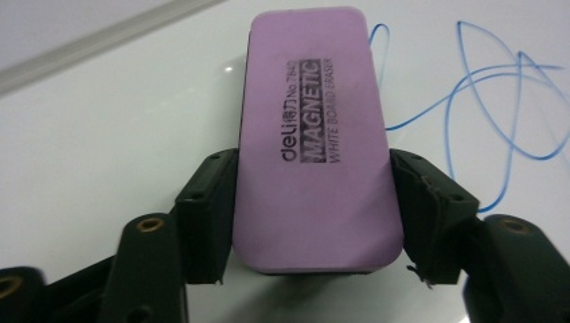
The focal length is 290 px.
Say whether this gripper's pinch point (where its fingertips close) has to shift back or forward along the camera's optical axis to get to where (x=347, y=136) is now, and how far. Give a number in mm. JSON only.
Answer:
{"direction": "back", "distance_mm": 23}

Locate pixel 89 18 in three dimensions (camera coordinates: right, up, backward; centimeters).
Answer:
(-12.7, 9.3, -18.8)

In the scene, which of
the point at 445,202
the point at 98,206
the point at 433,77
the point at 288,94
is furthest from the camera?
the point at 433,77

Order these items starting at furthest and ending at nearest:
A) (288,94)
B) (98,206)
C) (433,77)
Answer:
(433,77) → (98,206) → (288,94)

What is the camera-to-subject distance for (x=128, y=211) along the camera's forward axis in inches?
4.91

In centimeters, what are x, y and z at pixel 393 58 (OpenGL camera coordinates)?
(6.1, 5.8, -16.4)

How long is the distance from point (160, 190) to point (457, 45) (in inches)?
7.07

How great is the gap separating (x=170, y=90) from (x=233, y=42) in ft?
0.152

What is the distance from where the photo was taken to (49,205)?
12.6cm

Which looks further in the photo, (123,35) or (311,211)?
(123,35)

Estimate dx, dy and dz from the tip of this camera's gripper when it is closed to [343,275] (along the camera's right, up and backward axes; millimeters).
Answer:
(13, -37, -1)

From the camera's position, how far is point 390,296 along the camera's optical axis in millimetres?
111

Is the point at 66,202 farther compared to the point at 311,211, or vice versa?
the point at 66,202

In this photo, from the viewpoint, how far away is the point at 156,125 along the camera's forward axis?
14.4 centimetres

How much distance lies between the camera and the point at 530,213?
0.411 ft

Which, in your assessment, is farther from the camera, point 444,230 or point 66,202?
point 66,202

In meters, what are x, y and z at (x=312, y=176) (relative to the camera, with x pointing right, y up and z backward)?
(0.008, -0.004, -0.086)

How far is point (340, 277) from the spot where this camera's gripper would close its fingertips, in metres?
0.040

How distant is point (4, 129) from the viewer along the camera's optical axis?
0.466 ft

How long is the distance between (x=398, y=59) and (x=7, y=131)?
8.08 inches

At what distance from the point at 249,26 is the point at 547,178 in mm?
172

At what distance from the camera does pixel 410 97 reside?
15.2 cm

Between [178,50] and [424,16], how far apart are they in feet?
0.490

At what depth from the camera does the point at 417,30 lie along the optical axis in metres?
0.174

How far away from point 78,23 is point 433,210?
228 mm

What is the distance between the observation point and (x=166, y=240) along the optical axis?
0.202 feet

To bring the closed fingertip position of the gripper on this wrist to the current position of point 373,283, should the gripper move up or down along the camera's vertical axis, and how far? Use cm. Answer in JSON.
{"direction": "down", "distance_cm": 4.0}
